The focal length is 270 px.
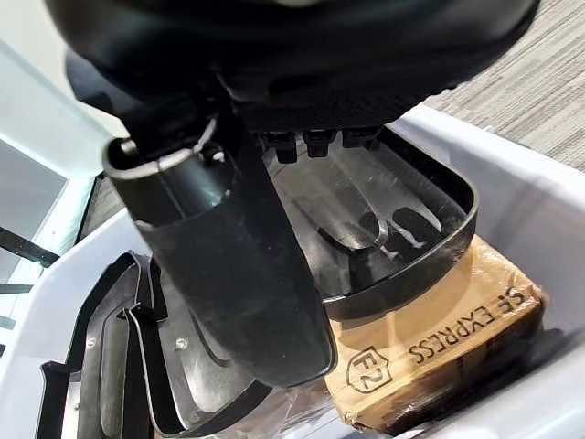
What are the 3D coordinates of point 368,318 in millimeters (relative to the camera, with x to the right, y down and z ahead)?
(54, 64, 193)

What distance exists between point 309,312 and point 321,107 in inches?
2.34

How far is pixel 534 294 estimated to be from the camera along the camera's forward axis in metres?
0.155

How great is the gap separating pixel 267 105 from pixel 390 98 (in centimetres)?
2.8

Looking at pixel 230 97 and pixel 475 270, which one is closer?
pixel 230 97

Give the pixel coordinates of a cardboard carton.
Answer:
[440, 338]

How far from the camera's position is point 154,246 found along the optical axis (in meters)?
0.063

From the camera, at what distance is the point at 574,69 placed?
784 mm

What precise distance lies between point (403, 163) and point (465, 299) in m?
0.109

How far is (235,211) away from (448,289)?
0.171 meters

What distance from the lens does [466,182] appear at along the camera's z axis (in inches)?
6.70

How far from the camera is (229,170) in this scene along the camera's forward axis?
0.205 ft

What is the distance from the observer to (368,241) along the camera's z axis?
0.667ft

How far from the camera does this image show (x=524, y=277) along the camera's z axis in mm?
162

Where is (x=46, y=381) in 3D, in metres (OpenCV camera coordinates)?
(-0.297, 0.187, 0.332)

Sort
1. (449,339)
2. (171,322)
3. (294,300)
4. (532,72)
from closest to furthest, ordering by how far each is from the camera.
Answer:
(294,300), (449,339), (171,322), (532,72)

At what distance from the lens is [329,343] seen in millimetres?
99

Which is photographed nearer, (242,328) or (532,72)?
(242,328)
